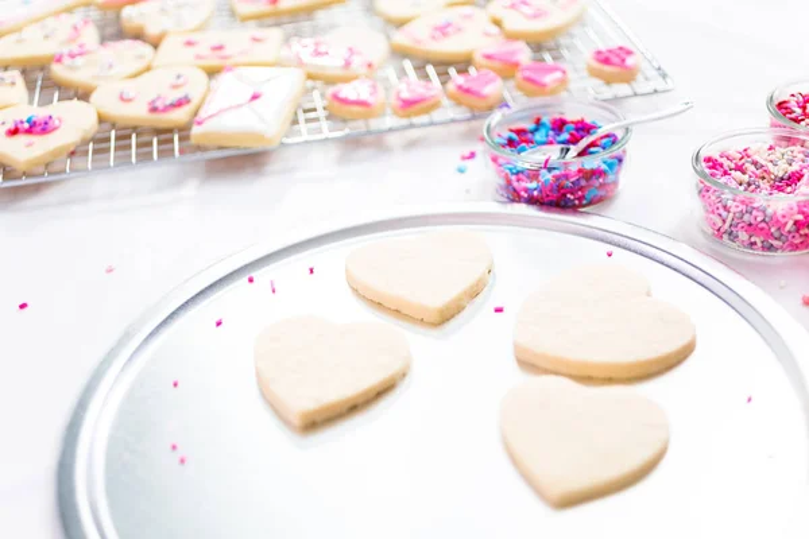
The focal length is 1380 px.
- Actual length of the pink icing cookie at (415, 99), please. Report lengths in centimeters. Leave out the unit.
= 3.1
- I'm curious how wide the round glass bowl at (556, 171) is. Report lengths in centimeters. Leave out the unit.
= 7.1
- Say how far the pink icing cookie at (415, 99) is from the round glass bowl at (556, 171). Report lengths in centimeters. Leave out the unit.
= 13.3
